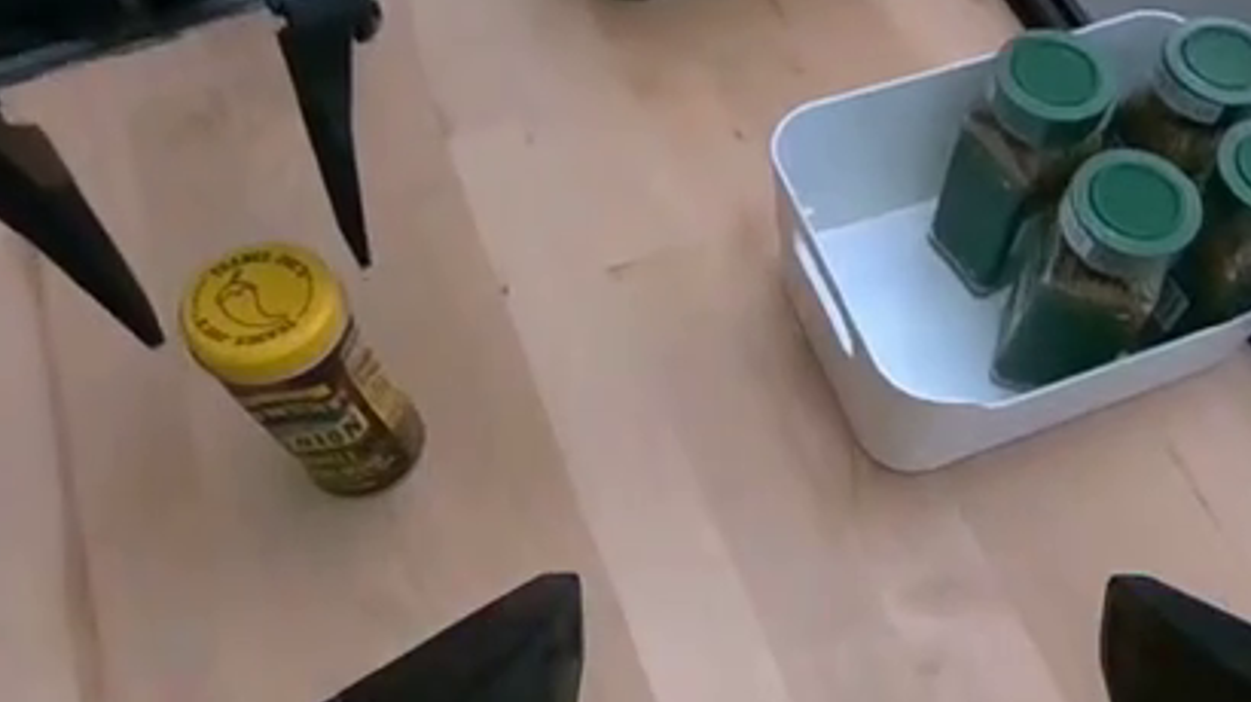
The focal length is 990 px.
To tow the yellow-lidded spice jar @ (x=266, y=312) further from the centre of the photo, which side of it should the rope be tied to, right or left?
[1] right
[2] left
2

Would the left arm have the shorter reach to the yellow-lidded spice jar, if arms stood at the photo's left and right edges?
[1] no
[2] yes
2

